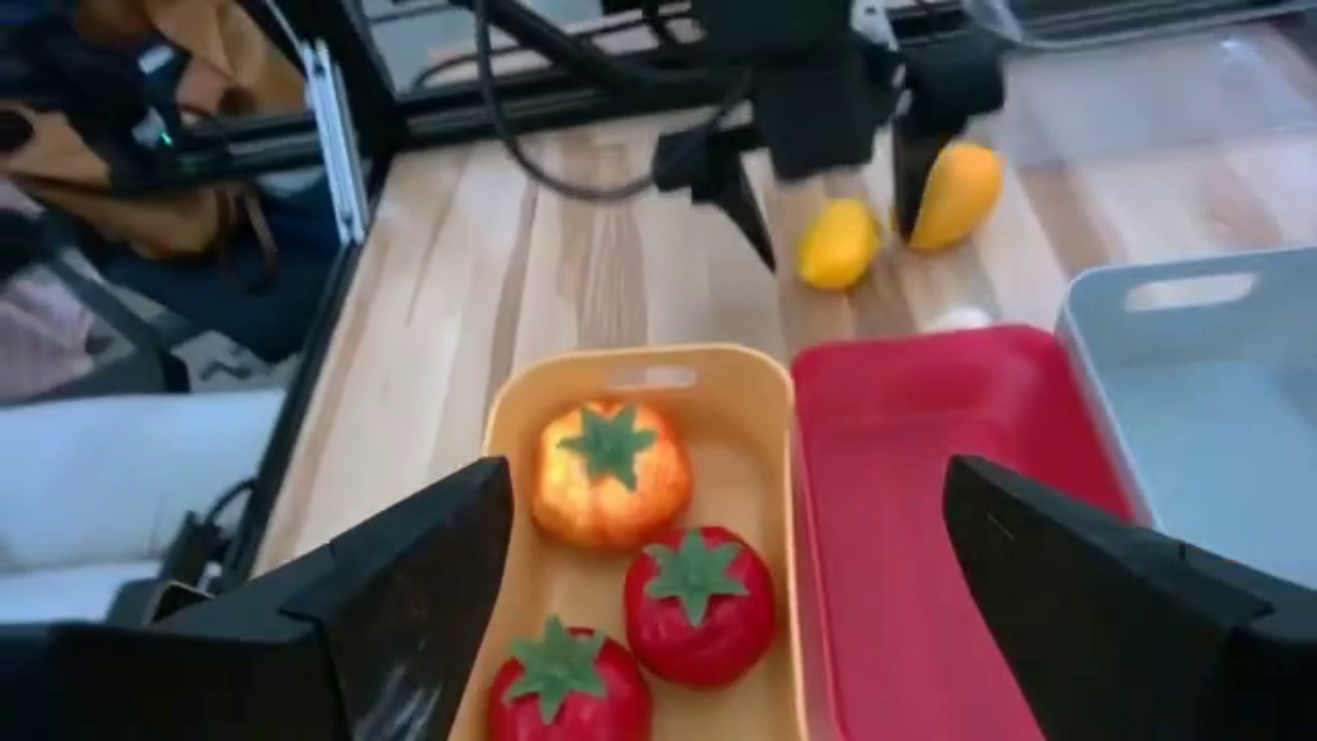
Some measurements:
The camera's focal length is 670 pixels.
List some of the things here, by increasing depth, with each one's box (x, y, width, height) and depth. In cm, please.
1. red tomato: [488, 617, 164, 124], 25.7 cm
2. red tomato: [624, 527, 152, 160], 26.7 cm
3. red plastic bin: [792, 325, 336, 416], 30.4 cm
4. orange persimmon: [531, 401, 160, 149], 30.7 cm
5. orange plastic bin: [451, 346, 358, 395], 34.4 cm
6. light blue plastic bin: [1058, 247, 259, 342], 34.7 cm
7. yellow lemon: [796, 200, 83, 90], 40.1 cm
8. white chair: [0, 389, 284, 235], 63.3 cm
9. brown bag: [0, 0, 305, 266], 97.3 cm

